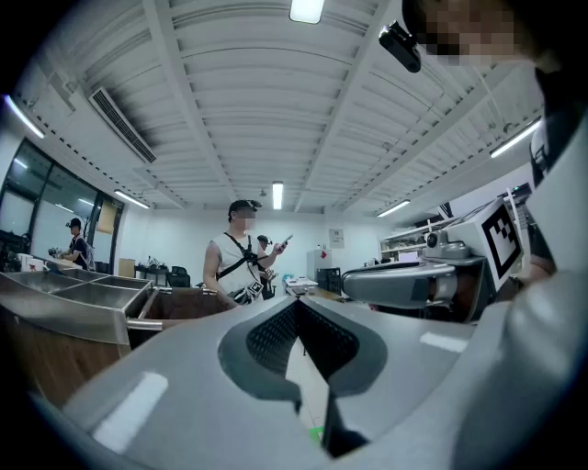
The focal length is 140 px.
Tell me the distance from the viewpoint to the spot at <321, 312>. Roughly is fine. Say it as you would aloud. eight centimetres
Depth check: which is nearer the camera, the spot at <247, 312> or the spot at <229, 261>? the spot at <247, 312>
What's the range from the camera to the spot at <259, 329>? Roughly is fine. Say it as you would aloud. six centimetres
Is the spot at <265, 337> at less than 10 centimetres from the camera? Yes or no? yes
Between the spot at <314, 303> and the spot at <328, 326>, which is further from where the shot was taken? the spot at <314, 303>
